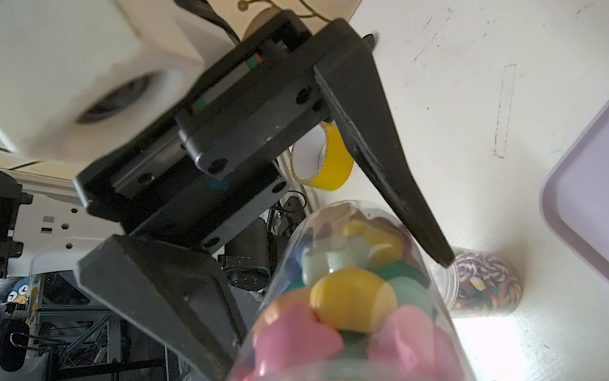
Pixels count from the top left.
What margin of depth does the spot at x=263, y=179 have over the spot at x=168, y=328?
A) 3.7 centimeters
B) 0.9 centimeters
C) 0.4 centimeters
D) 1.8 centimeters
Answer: A
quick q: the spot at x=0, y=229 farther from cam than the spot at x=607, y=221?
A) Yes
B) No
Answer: A
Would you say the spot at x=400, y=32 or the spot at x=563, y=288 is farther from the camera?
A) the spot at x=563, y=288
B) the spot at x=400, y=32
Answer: B
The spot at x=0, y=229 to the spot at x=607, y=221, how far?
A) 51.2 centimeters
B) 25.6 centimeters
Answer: A
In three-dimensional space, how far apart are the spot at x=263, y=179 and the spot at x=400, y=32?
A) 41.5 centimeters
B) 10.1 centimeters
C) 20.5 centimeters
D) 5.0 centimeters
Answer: A
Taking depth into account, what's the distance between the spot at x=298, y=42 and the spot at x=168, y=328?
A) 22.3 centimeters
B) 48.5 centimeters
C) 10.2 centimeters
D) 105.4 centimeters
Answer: C
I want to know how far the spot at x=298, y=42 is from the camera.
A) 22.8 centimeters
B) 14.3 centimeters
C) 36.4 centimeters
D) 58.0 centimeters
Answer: B
